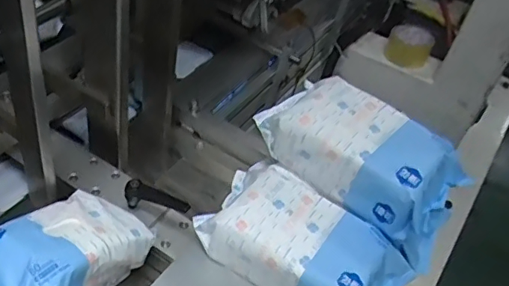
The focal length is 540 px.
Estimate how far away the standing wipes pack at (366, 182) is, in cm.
51.9
